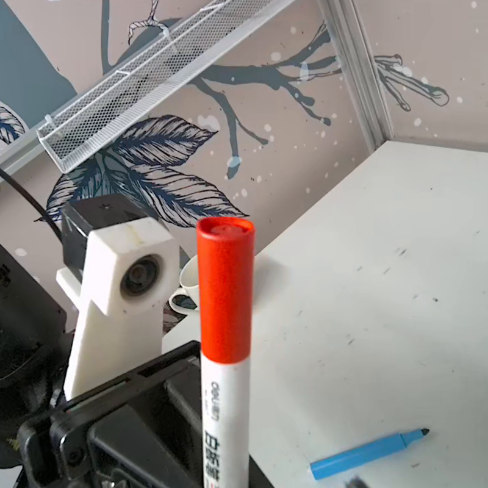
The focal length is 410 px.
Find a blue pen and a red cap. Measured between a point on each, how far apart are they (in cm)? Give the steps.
Blue pen: at (366, 452), depth ~ 40.3 cm
Red cap: at (224, 292), depth ~ 11.2 cm
Difference in the image plane ~ 22.0 cm
Depth difference = 40.3 - 11.2 = 29.1 cm
Total distance = sqrt(difference in the image plane**2 + depth difference**2) = sqrt(22.0**2 + 29.1**2) = 36.5 cm
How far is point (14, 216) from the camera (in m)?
0.647
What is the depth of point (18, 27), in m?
0.574
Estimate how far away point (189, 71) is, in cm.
59.6
